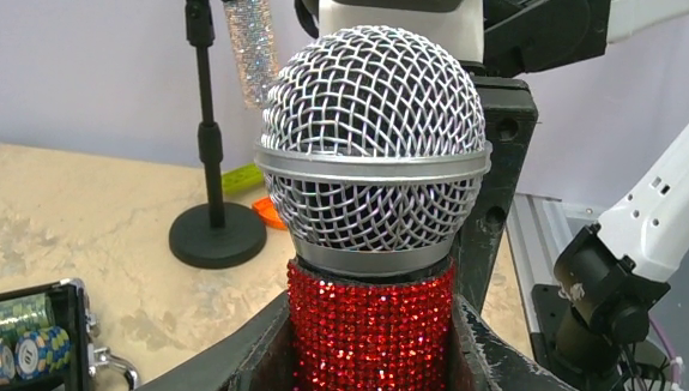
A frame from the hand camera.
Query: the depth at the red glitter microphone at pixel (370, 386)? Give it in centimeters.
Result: about 10.7 centimeters
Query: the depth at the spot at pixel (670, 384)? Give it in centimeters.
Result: about 47.4 centimeters
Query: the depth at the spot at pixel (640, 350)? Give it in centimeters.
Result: about 49.1 centimeters
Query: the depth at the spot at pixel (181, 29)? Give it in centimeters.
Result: about 67.5 centimeters
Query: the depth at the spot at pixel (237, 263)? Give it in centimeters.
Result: about 59.3 centimeters
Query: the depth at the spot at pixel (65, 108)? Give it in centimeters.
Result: about 76.2 centimeters
